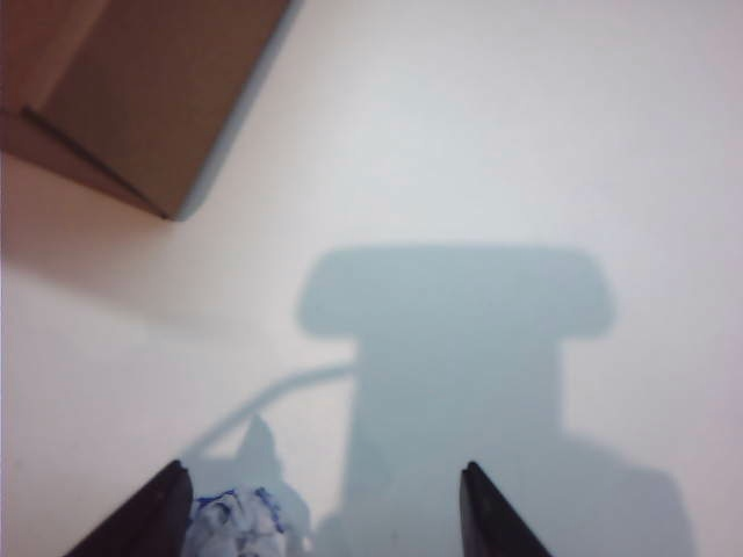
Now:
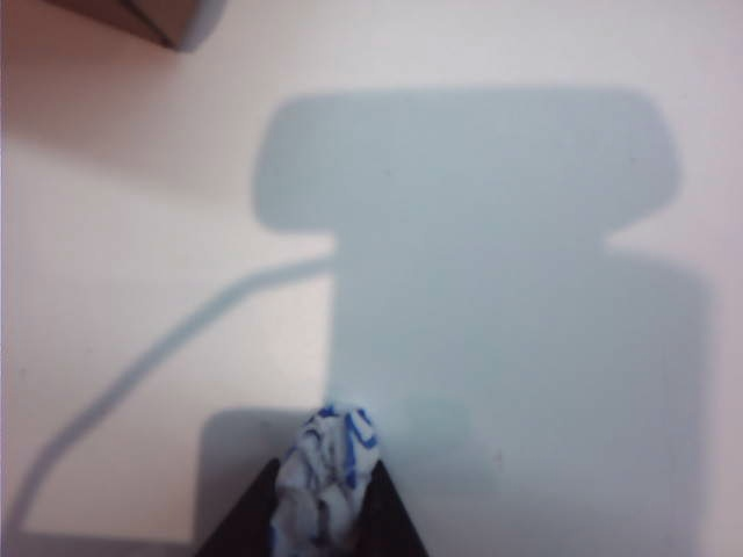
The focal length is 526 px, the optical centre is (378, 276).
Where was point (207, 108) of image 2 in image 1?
[187, 261]
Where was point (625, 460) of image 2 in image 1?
hidden
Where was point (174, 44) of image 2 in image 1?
[170, 216]
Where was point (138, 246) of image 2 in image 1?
[122, 364]
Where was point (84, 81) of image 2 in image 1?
[96, 239]
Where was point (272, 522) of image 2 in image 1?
on the gripper
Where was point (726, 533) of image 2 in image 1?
out of view
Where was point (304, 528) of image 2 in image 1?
out of view
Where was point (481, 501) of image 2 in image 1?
out of view
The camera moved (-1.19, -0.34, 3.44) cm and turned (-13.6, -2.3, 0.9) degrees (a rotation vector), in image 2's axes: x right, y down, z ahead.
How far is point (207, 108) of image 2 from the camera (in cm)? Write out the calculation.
Same point in image 1: (187, 261)
Lens distortion: small
Corrected for the turn = (187, 261) rotated by (13.6, 2.3, -0.9) degrees = (203, 137)
Disparity in y = 137 − 108 = 29 px
Pixels from centre = 137 − 276 = -139 px
Depth = (focal length × move down − pixels from centre × move ahead) ÷ disparity = (526 × (-0.34) − (-139) × 3.44) ÷ 29 = (-178.84 − (-478.16)) ÷ 29 = 299.32 ÷ 29 = 10.3 cm
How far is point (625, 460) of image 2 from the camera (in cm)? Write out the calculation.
Same point in image 1: hidden, so can't triangulate
Depth ≈ 10.4 cm
